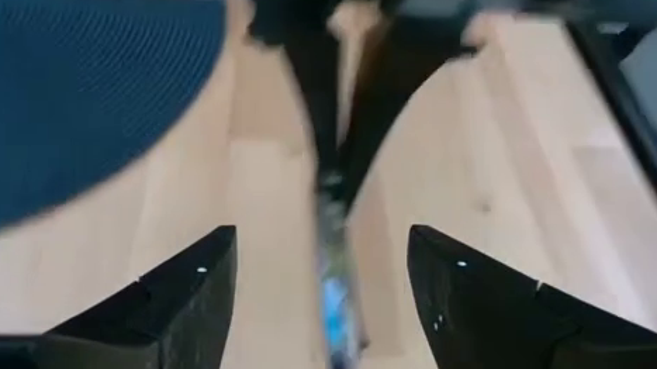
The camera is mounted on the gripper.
Please determine whether pixel (263,104) is closer to the camera than pixel (469,314). Write 1 for yes and 0 for no.
0
Which of pixel (30,310) and pixel (477,147) is at the greater distance from the camera?
pixel (477,147)
How much distance separates the camera from pixel (412,145)?
29.8 cm
What's the camera depth reading for pixel (526,66)?
35.6 cm
